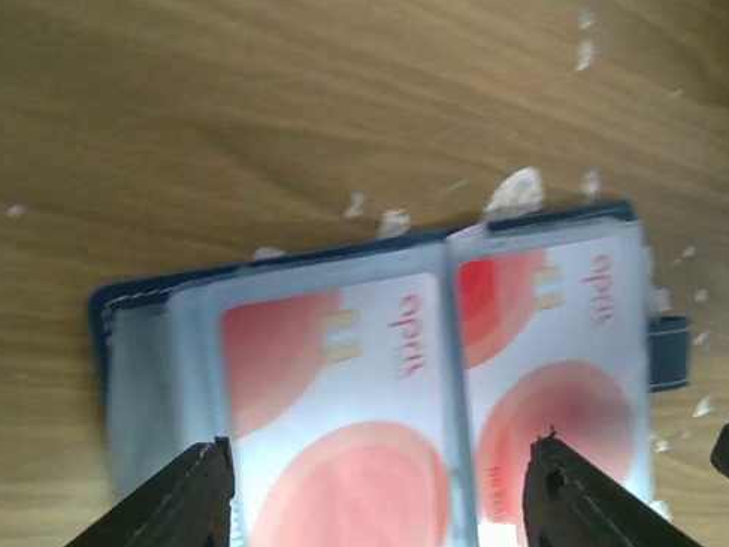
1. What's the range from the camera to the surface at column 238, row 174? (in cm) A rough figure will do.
Its depth is about 13 cm.
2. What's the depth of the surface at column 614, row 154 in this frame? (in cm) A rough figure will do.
Roughly 18 cm from the viewpoint.
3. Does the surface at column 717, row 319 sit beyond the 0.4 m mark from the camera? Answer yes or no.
no
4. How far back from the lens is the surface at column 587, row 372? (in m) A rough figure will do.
Looks like 0.17 m.
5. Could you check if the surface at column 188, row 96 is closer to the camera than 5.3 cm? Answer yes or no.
no
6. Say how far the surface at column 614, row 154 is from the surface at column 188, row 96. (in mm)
Somewhere around 131 mm.
